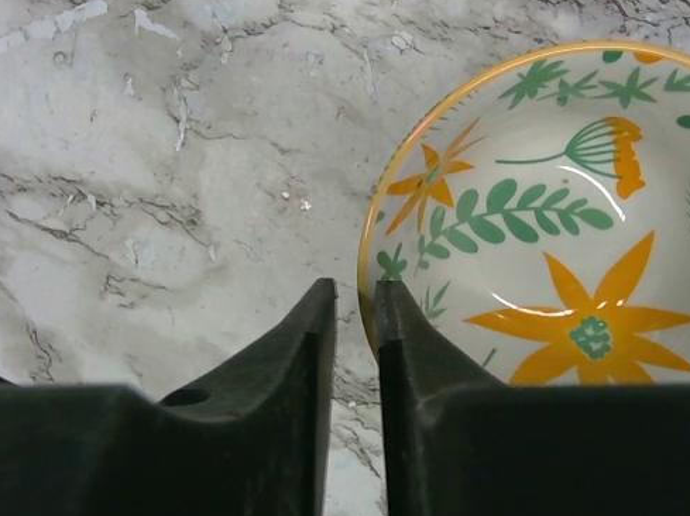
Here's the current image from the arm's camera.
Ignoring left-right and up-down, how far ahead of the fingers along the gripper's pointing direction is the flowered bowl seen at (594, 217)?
Roughly 3.7 centimetres.

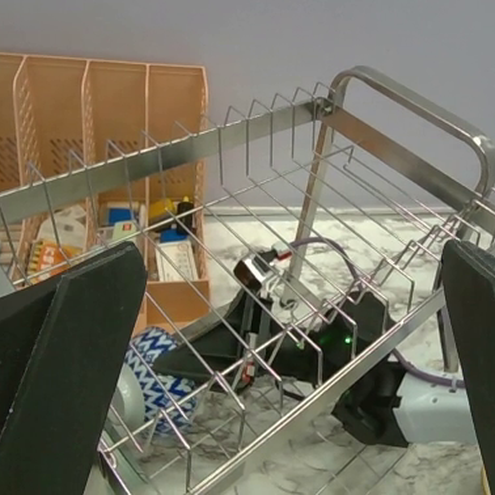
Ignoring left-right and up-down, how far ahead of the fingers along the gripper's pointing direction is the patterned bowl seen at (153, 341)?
Roughly 13.5 centimetres.

